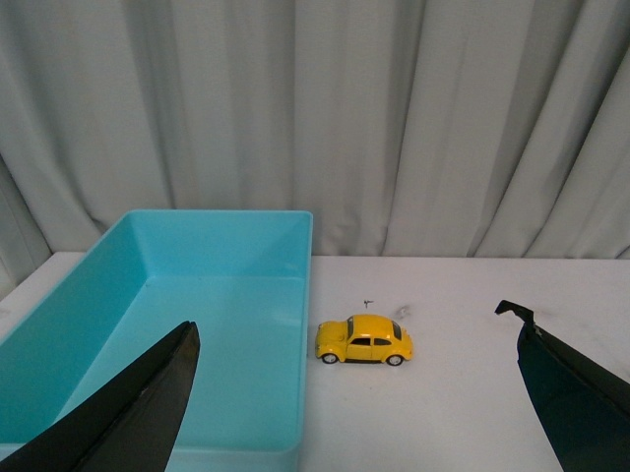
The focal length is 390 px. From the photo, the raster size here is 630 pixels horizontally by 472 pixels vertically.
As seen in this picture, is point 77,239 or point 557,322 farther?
point 77,239

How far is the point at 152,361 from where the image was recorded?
0.081m

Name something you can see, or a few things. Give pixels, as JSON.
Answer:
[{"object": "bin", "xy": [177, 324]}]

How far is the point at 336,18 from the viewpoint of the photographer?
40.7 cm

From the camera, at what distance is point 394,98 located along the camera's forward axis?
470 millimetres

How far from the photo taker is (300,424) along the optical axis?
0.816ft

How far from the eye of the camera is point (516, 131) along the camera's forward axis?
49.2 cm

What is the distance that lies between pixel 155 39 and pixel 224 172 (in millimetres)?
167

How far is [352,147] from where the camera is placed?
19.42 inches

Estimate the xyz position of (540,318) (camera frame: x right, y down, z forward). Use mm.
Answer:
(289, 98, 499)

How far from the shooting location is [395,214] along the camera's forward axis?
0.554 m

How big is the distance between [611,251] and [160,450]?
715 millimetres

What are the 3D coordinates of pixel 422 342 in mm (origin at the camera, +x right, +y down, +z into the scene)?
(125, 117, 455)

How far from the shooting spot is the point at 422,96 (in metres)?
0.452

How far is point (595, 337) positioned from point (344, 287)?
12.27 inches

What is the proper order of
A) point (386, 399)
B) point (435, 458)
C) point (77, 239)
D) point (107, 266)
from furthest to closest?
point (77, 239)
point (107, 266)
point (386, 399)
point (435, 458)

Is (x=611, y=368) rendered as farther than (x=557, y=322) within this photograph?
No

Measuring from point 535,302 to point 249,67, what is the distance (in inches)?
18.51
